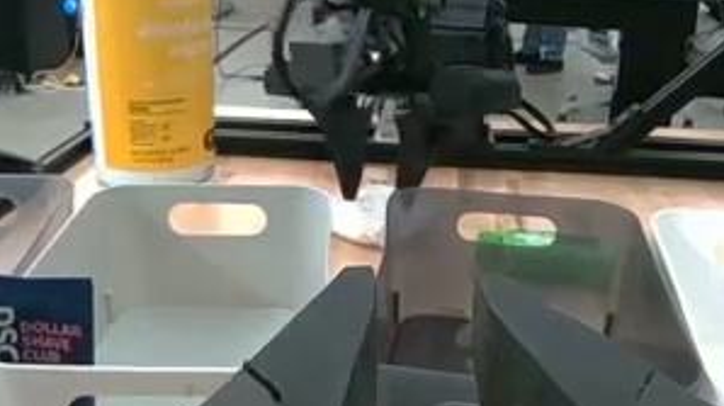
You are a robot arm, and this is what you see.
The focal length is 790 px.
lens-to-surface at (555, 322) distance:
8.8 cm
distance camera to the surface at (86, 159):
72.7 cm
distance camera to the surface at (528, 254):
46.8 cm
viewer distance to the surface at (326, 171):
73.3 cm
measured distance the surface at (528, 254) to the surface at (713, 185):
33.2 cm
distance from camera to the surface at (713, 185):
71.3 cm
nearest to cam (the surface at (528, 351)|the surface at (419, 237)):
the surface at (528, 351)
